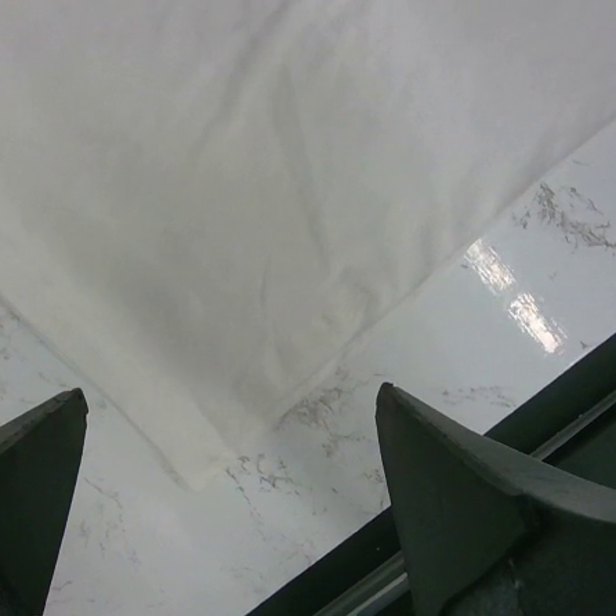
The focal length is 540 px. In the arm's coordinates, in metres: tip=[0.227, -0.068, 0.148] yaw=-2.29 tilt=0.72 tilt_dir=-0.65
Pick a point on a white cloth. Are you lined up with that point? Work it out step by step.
White cloth: at (200, 187)
Where the gripper would land if lowered straight down: (247, 327)
Gap right in the picture ≈ -0.024 m
Gap up in the picture ≈ 0.072 m
Picture right, in the arm's axes = (cos(yaw), sin(yaw)) = (cos(-2.29), sin(-2.29)) = (-0.659, -0.752)
Picture up, in the arm's axes = (-sin(yaw), cos(yaw)) = (0.752, -0.659)
Move = gap right × picture right + gap up × picture up = -0.024 × (-0.659, -0.752) + 0.072 × (0.752, -0.659) = (0.070, -0.029) m
Target = tip + move = (0.227, -0.068) + (0.070, -0.029) = (0.297, -0.097) m
Length of the move = √(0.070² + (-0.029)²) = 0.076 m
Lined up (within 0.02 m)? 0.076 ≥ 0.02, so no
